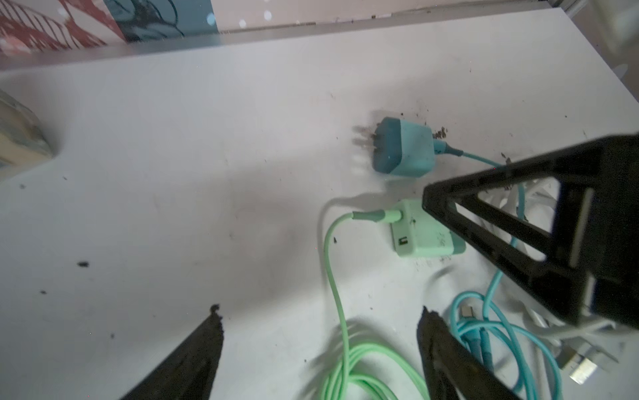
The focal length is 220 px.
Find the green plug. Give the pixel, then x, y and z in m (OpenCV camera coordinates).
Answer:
(425, 235), at (0.077, 0.027, 0.162)

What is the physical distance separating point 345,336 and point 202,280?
10.3 cm

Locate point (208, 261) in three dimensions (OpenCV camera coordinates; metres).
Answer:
(-0.077, 0.043, 0.157)

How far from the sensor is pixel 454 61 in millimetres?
269

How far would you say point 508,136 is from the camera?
9.66 inches

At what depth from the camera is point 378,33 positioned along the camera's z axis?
0.261 metres

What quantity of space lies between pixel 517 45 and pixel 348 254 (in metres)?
0.361

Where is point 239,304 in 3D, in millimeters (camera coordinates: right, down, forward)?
(-53, 69, 152)

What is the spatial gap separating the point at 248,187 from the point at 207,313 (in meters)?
0.087

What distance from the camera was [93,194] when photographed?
0.157m

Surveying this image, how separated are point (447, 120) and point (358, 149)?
4.28 inches

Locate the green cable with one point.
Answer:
(331,270)

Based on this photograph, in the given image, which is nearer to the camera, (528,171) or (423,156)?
(528,171)

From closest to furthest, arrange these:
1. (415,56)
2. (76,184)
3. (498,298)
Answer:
(76,184) → (498,298) → (415,56)

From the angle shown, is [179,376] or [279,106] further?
[279,106]

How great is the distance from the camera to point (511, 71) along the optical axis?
282 mm

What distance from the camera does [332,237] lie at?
0.583 feet

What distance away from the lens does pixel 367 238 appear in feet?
0.598

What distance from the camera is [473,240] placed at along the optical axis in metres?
0.117
